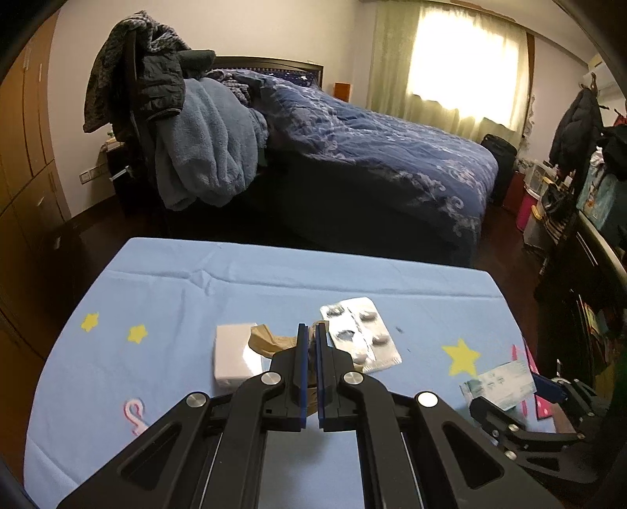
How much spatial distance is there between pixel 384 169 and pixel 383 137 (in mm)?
234

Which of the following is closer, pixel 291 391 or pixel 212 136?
pixel 291 391

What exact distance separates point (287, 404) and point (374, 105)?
11.551 ft

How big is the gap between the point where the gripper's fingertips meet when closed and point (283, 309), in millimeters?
103

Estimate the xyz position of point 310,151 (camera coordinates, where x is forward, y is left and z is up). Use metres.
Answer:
(0.594, -0.004, 0.317)

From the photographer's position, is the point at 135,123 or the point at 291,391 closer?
the point at 291,391

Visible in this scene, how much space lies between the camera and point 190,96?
1.333 feet

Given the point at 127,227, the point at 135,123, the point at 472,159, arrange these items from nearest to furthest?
1. the point at 135,123
2. the point at 472,159
3. the point at 127,227

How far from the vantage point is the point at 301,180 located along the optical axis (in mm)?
663

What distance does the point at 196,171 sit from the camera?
1.511ft

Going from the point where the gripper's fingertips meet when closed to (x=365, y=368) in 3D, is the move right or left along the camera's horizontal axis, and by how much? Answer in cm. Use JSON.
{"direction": "right", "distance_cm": 4.7}

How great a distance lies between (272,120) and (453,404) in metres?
0.76

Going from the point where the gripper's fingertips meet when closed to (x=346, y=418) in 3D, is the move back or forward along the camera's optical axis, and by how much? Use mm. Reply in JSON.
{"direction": "back", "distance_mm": 70}

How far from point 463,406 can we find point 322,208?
60.4 centimetres

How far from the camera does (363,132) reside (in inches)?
26.43

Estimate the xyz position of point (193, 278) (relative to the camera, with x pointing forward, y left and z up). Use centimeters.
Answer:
(24.9, 13.1, -1.0)

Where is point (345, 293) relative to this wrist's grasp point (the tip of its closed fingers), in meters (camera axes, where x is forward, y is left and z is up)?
(0.122, -0.038, 0.009)

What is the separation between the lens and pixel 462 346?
0.673ft

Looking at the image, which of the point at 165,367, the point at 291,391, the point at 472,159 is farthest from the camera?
the point at 472,159

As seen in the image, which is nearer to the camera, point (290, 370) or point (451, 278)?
point (290, 370)

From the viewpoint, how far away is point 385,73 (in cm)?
223.2

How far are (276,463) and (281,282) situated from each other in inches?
7.07

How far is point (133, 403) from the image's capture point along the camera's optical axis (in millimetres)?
135

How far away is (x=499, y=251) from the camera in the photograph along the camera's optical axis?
130.6 centimetres

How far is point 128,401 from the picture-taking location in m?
0.13

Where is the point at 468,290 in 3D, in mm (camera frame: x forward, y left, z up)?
(270, -214, -29)

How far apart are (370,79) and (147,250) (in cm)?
347.7
